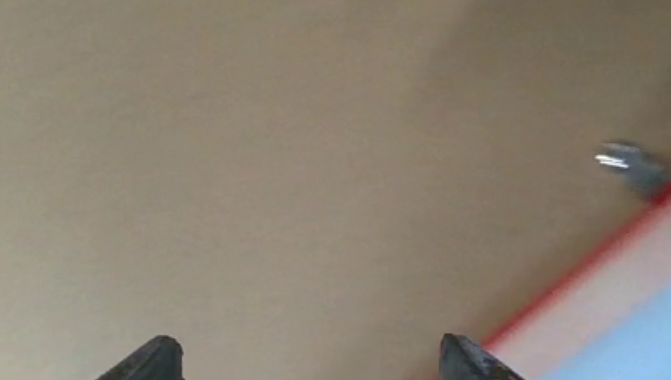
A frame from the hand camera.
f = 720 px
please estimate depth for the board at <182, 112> 0.203 meters
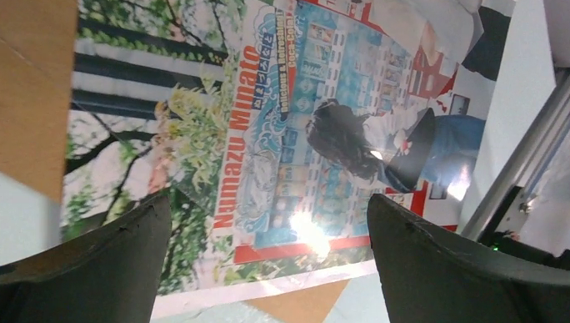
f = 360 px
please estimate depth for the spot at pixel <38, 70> 0.156 meters
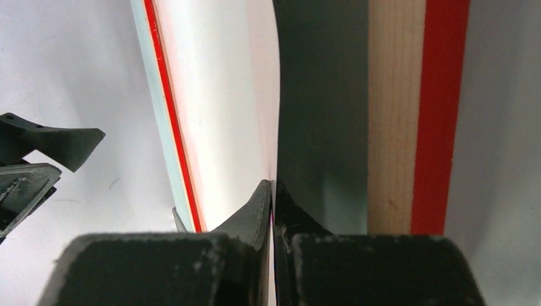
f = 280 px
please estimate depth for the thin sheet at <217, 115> 0.243 meters
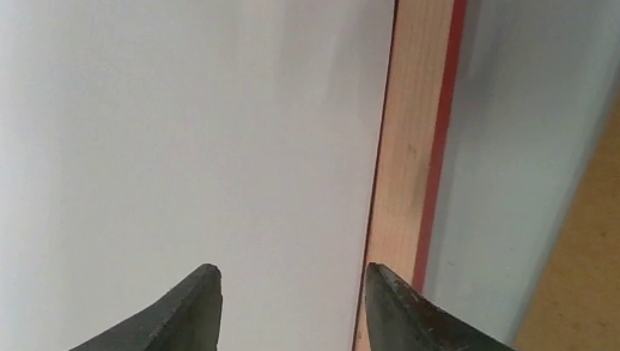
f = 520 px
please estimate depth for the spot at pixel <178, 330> 0.094 meters
